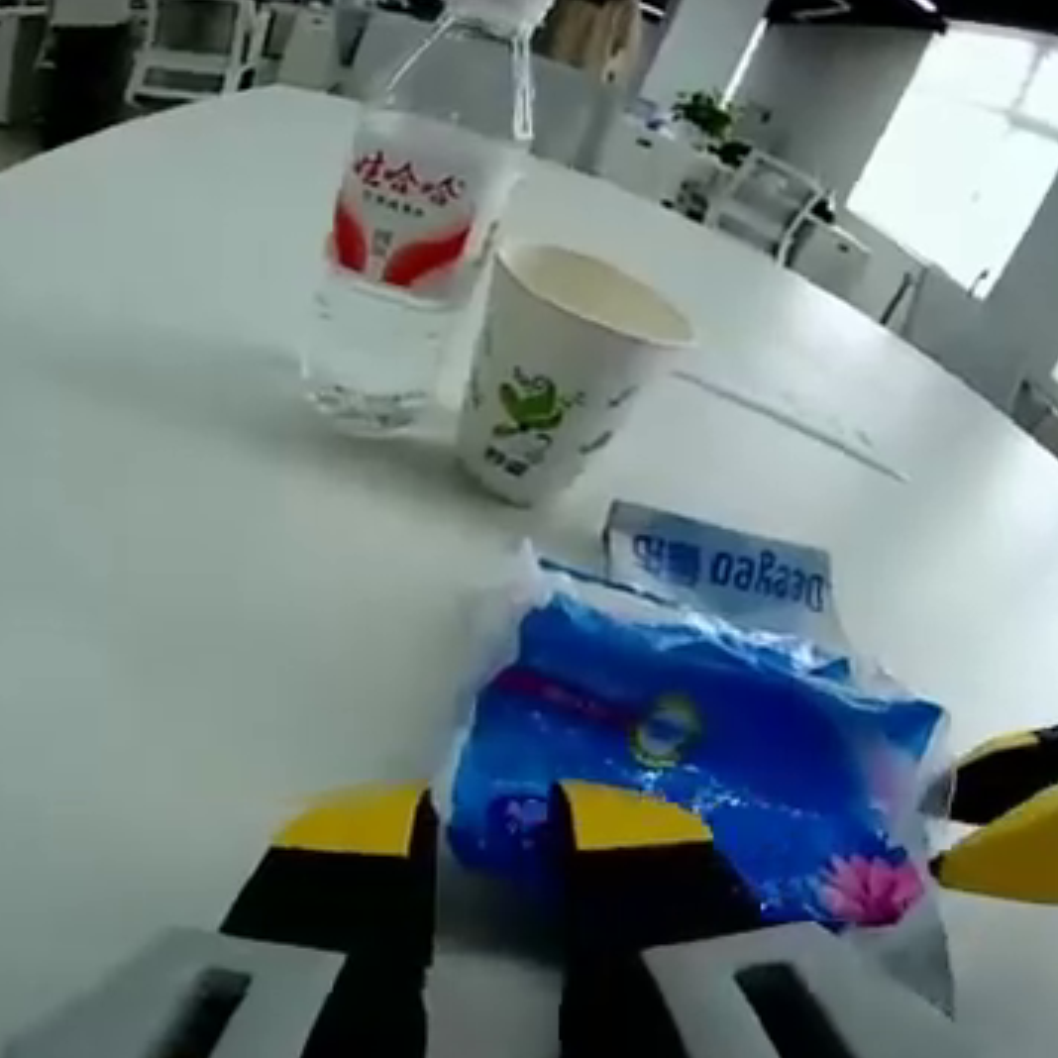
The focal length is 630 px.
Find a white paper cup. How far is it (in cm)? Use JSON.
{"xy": [578, 337], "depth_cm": 18.2}
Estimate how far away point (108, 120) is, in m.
2.092
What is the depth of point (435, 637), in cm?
18.1
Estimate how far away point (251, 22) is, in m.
1.852
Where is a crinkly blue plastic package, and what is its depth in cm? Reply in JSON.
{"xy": [625, 687], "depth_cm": 13.4}
